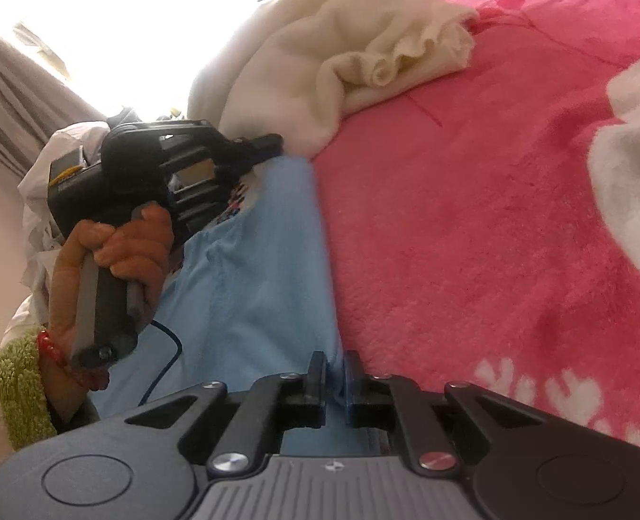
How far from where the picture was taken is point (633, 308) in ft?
0.294

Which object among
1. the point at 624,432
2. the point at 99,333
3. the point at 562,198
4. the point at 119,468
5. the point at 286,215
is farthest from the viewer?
the point at 286,215

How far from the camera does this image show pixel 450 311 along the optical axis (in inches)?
5.66

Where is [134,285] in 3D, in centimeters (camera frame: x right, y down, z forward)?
(-11.3, 1.4, 19.6)

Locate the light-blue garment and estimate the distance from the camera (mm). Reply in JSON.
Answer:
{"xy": [252, 282], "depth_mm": 247}

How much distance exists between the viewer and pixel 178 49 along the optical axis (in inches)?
72.32

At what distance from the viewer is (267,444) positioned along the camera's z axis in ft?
0.203

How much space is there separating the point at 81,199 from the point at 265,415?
0.662ft

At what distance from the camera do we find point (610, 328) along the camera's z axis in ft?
0.306

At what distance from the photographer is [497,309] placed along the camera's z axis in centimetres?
13.0

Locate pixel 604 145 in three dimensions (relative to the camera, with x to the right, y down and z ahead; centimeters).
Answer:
(13.8, -5.9, 12.7)

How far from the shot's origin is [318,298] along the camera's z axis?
186mm

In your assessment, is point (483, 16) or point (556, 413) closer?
point (556, 413)

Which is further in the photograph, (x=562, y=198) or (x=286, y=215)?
(x=286, y=215)

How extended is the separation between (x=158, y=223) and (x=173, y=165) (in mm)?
38

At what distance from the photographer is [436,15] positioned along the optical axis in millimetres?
255

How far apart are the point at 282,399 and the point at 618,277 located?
5.00 inches

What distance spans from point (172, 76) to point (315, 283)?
229.0 cm
